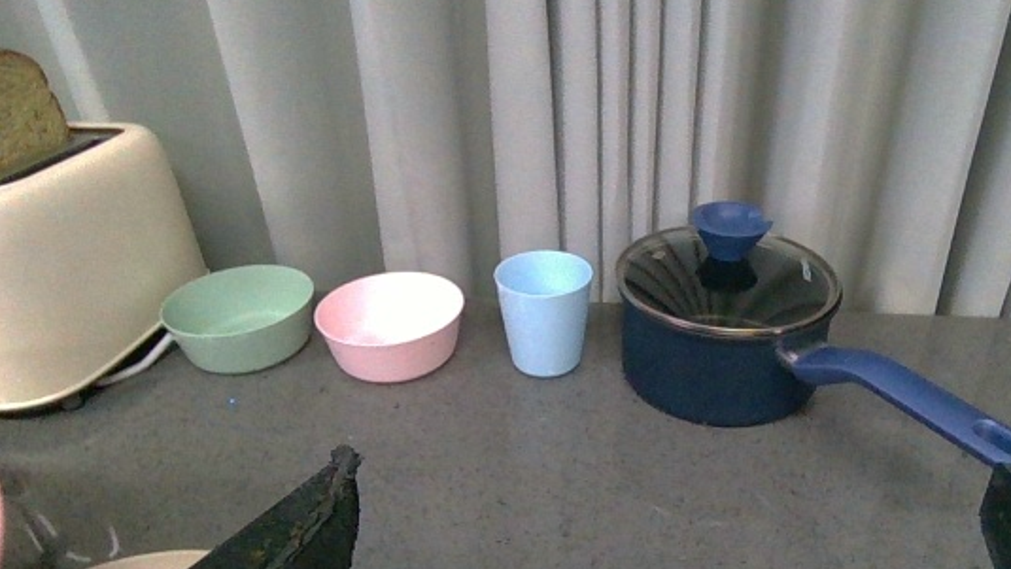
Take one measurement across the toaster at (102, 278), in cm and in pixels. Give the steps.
Physical size ≈ 20.7 cm
Edge pixels: (102, 125), (102, 375)
Apparent size = 375 - 125 = 250 px
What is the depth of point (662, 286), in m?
0.563
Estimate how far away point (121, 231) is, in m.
0.592
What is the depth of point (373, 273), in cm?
73.9
